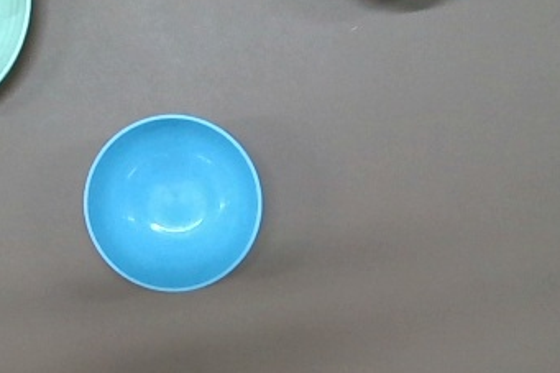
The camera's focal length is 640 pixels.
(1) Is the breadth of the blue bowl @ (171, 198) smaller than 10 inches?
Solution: Yep
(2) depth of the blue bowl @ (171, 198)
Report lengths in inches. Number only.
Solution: 20.3
